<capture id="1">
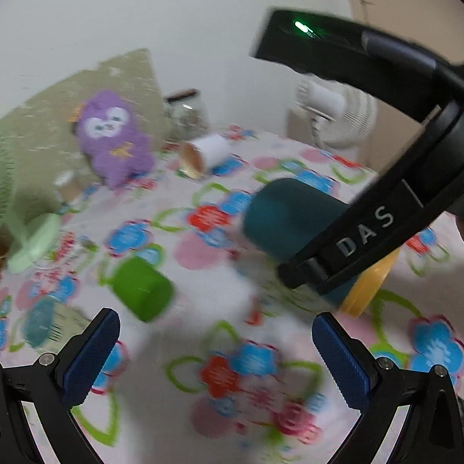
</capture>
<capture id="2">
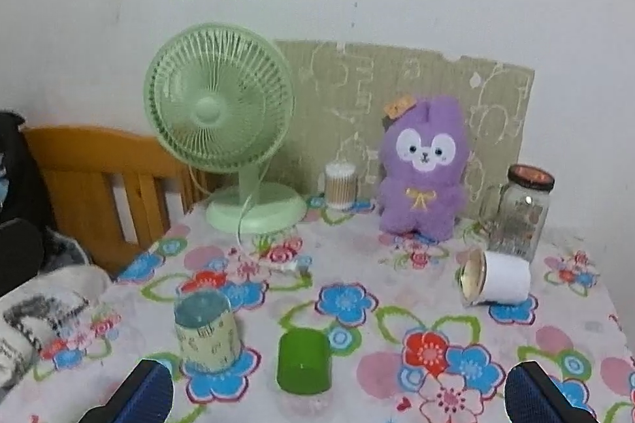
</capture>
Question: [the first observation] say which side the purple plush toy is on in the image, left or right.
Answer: Left

